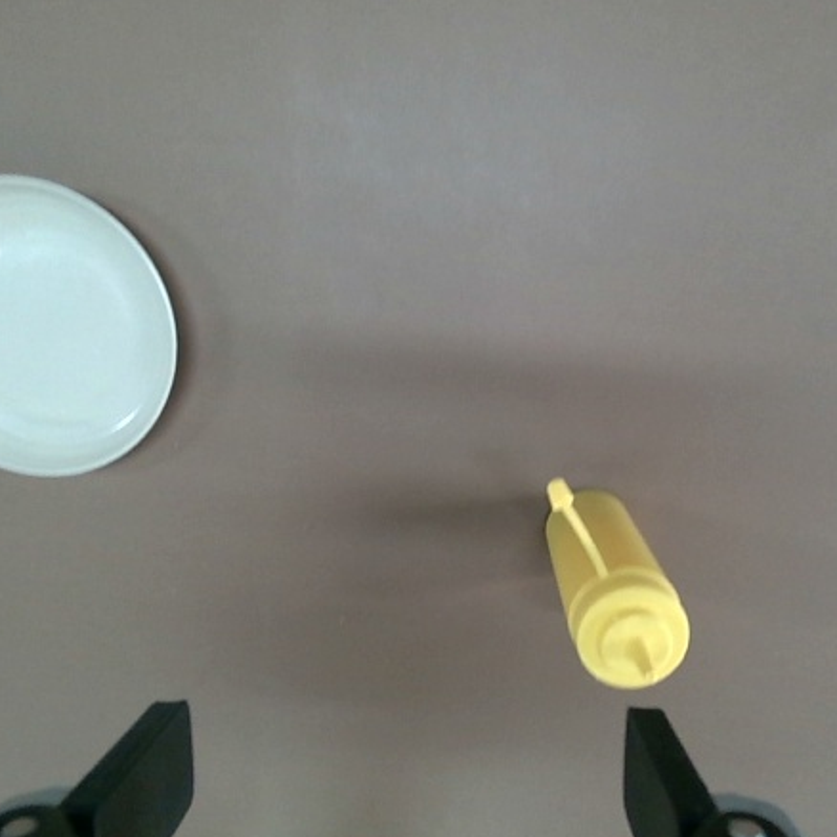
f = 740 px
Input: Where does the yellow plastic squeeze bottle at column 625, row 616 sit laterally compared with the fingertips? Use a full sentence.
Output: Measured left/right from the fingertips, the yellow plastic squeeze bottle at column 625, row 616 sits 9.9 centimeters to the right.
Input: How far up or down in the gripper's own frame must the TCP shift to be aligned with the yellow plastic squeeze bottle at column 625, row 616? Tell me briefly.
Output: Shift 5.1 centimeters down.
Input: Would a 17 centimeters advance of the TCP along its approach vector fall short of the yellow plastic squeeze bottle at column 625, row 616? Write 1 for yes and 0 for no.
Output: 1
